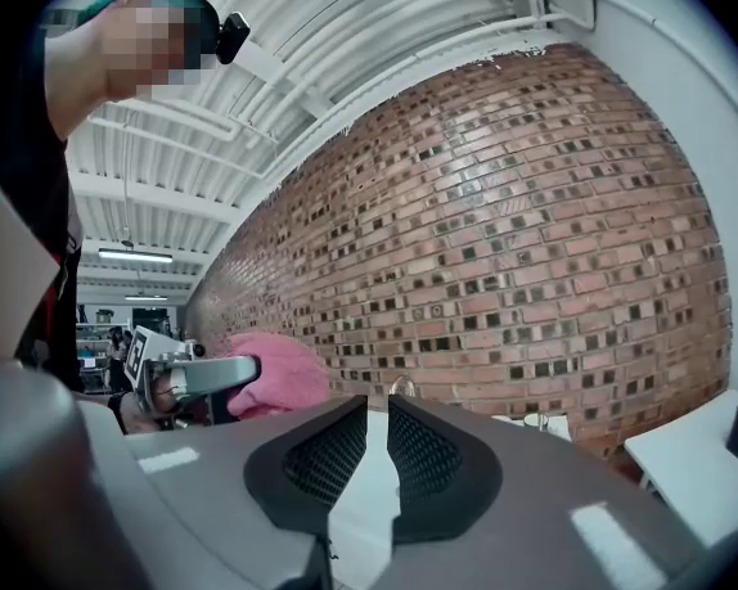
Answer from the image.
Q: Estimate how far from the lens the spot at (248,262) is. Roughly is fine.
A: 6 ft
Q: Estimate how far from the lens the spot at (309,284) is. Roughly is fine.
A: 4 ft
Q: Estimate how far from the lens the spot at (252,232) is. Roughly is fine.
A: 6 ft
Q: Estimate how far from the lens the spot at (237,217) is. Roughly is fine.
A: 7 ft
Q: Estimate how far from the lens the spot at (212,187) is. Roughly is fine.
A: 6 ft
Q: Estimate how far from the lens the spot at (325,183) is. Roughly is fine.
A: 4 ft
Q: Relative to the camera, is the spot at (408,312) farther off than the cloth at (278,373)?
A: yep
